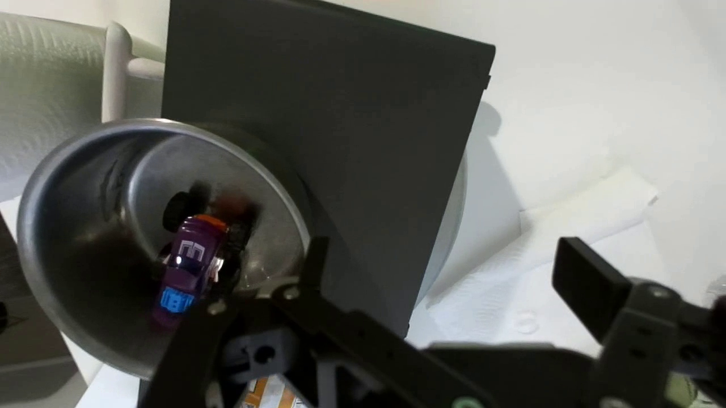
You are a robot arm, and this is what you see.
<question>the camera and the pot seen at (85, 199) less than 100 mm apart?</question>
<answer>No.</answer>
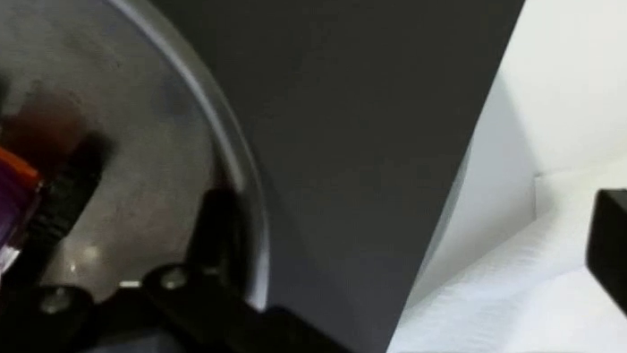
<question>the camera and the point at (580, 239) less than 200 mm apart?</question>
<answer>No.</answer>
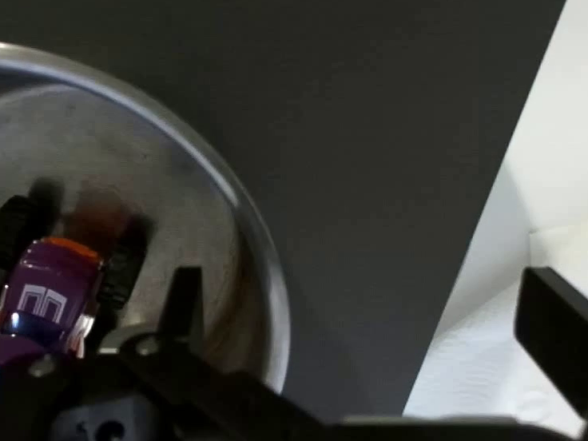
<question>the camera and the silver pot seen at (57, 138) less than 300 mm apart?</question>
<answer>Yes.</answer>
